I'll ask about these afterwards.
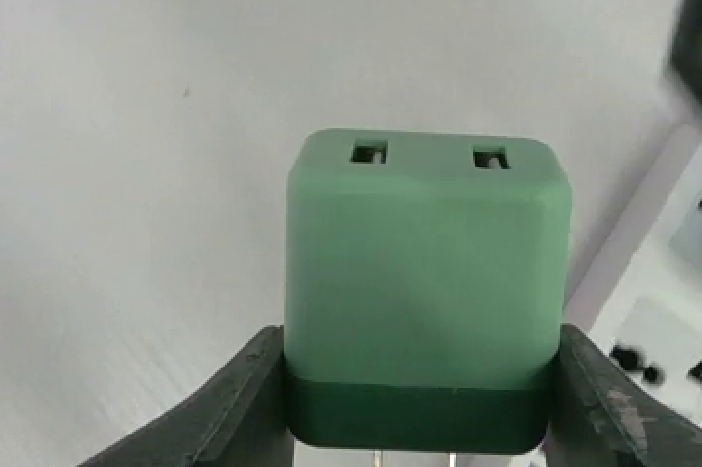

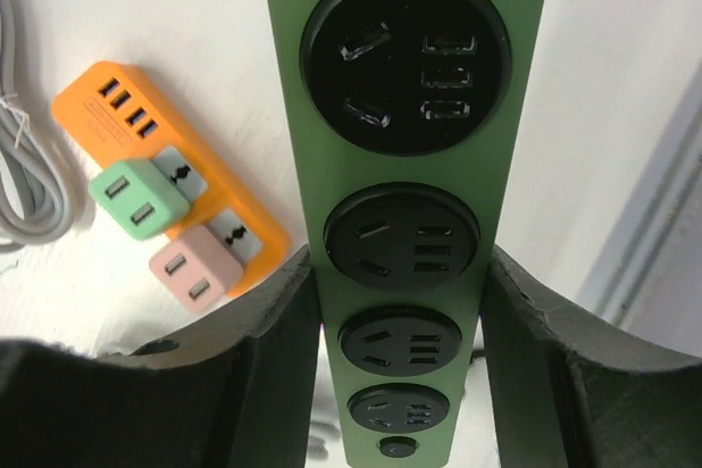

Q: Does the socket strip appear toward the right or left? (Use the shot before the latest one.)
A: right
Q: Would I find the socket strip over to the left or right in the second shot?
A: left
